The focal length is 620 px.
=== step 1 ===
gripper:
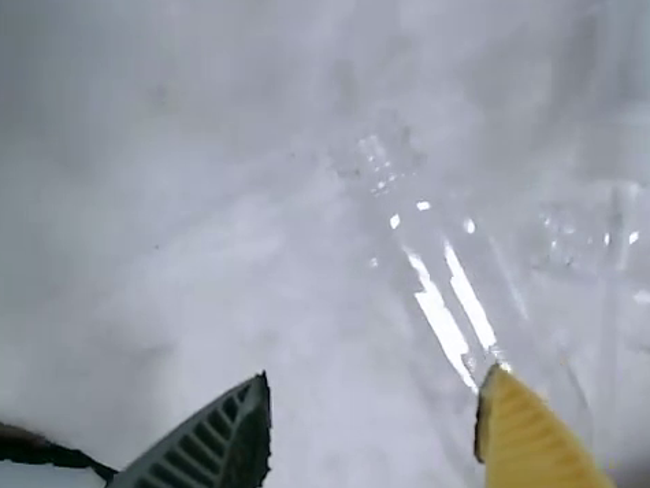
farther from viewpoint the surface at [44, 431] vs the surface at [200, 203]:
the surface at [44, 431]
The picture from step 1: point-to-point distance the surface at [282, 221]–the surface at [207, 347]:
0.054 meters
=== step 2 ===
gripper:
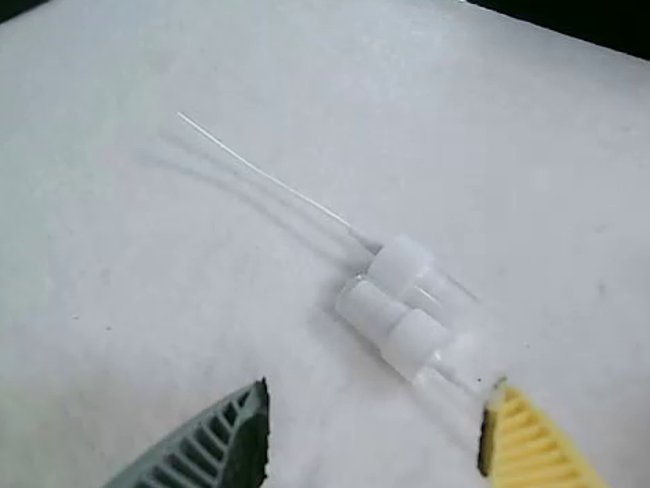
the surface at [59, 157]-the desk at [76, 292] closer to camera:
the desk at [76, 292]
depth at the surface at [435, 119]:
0.330 meters
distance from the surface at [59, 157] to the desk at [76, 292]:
0.075 meters
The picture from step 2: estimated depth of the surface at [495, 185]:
0.302 meters
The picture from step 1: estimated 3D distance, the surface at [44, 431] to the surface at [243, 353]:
0.083 meters
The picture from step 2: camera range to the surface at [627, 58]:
0.393 meters
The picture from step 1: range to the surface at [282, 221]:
0.184 meters
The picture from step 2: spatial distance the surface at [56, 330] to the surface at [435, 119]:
0.213 meters
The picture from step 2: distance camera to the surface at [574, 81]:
0.370 meters
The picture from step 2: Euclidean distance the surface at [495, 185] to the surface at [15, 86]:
0.234 meters
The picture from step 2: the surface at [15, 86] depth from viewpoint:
0.297 meters
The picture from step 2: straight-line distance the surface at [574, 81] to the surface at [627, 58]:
0.051 meters
